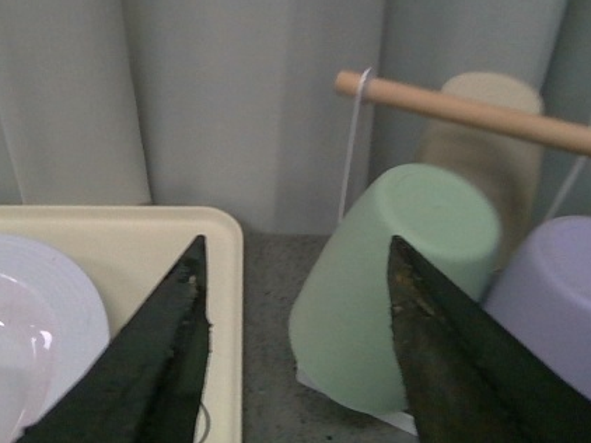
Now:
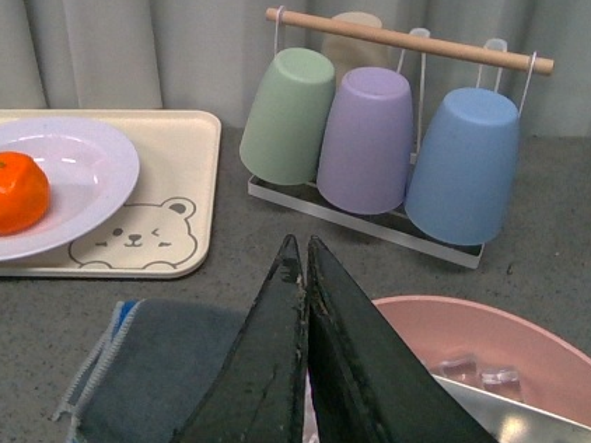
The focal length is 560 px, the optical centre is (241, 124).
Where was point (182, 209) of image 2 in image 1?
hidden
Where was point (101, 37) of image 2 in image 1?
[49, 104]
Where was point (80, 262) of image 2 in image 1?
out of view
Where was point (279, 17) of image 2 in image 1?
[362, 89]
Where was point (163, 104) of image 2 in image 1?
[151, 195]
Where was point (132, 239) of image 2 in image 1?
out of view
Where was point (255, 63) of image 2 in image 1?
[299, 145]
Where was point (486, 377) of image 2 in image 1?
out of view
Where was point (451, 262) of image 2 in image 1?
out of view
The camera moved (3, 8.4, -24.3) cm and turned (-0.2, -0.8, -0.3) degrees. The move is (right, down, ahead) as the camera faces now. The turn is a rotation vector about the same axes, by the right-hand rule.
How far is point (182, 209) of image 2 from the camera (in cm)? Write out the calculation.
In image 1: hidden, so can't triangulate
Estimated depth ≈ 55.4 cm
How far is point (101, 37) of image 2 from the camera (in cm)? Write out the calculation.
In image 1: (49, 104)
Lens distortion: small
Corrected for the turn = (49, 104) rotated by (0.2, 0.8, 0.3) degrees = (58, 101)
Shift in y = 101 − 37 = 64 px
Pixels from centre = 101 − 124 = -23 px
Depth = (focal length × move down − pixels from centre × move ahead) / shift = (560 × 8.4 − (-23) × (-24.3)) / 64 = (4704 − 558.9) / 64 = 4145.1 / 64 = 64.8 cm
